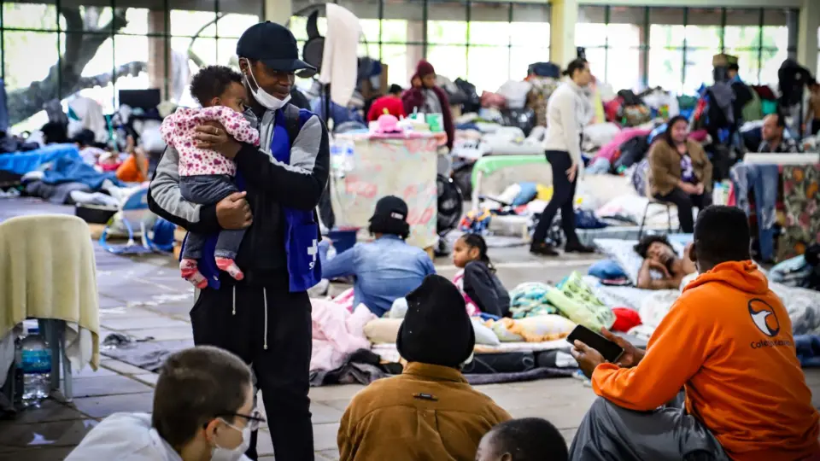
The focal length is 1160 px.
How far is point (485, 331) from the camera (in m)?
6.441
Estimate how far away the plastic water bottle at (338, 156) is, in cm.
962.5
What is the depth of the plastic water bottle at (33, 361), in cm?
572.7
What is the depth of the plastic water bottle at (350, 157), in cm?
960.9
